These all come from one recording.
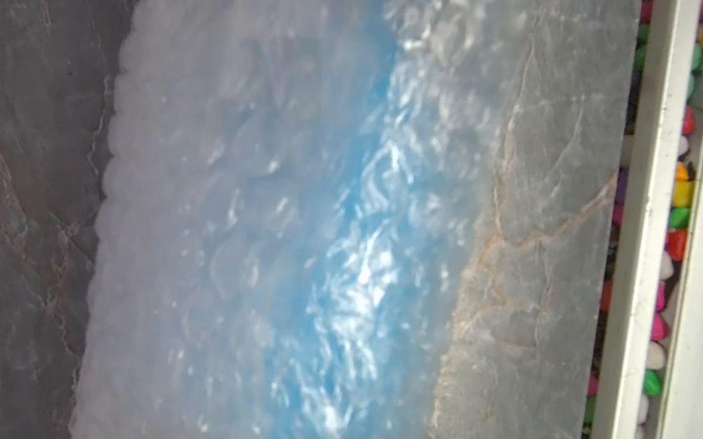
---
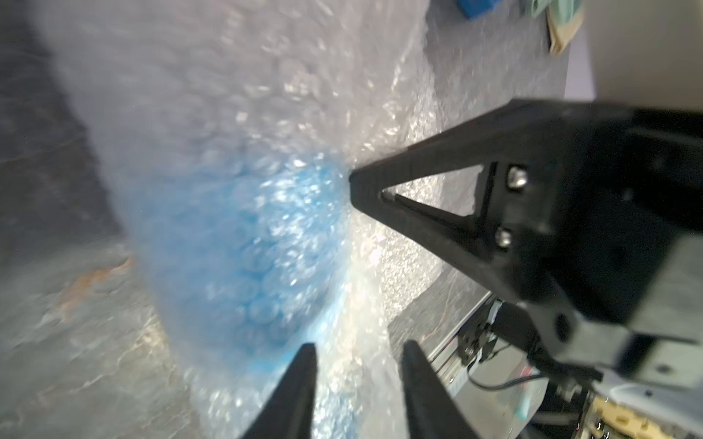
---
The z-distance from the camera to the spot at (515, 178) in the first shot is 17.5 centimetres.
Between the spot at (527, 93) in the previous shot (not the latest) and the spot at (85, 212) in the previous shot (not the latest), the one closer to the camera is the spot at (85, 212) in the previous shot (not the latest).
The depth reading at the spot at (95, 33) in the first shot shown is 15.1 centimetres.
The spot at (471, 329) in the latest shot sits 38.3 centimetres from the camera.
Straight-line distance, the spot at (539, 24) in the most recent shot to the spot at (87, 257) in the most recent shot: 50.8 centimetres.
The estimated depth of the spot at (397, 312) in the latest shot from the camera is 26.6 centimetres.
